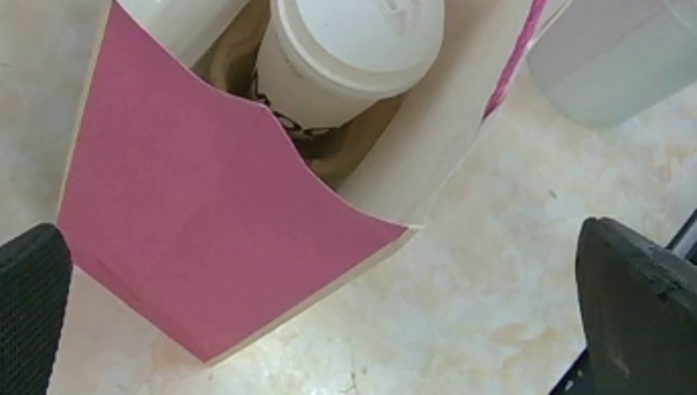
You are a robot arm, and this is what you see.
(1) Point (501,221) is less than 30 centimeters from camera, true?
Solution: no
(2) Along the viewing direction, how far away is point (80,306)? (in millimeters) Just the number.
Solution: 468
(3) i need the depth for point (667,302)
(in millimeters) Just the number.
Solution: 112
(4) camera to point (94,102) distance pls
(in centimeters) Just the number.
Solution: 28.5
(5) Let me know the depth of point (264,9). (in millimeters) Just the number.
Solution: 486
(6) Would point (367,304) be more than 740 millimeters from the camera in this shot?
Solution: no
